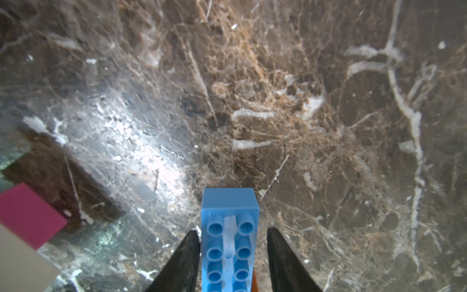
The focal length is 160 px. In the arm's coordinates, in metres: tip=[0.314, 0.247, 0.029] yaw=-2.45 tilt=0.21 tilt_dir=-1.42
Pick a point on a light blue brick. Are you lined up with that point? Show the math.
Light blue brick: at (229, 202)
Spot straight below the gripper: (233, 239)
Gap right in the picture ≈ -0.001 m
Gap up in the picture ≈ 0.022 m
Picture right, in the arm's axes = (cos(yaw), sin(yaw)) = (cos(-2.45), sin(-2.45)) = (-0.770, -0.638)
Picture up, in the arm's axes = (-sin(yaw), cos(yaw)) = (0.638, -0.770)
Move = gap right · picture right + gap up · picture up = -0.001 · (-0.770, -0.638) + 0.022 · (0.638, -0.770) = (0.015, -0.016) m
Target = tip + move = (0.314, 0.247) + (0.015, -0.016) = (0.329, 0.231) m
Length of the move = √(0.015² + (-0.016)²) = 0.022 m
Lined up (within 0.02 m)? 0.022 ≥ 0.02, so no
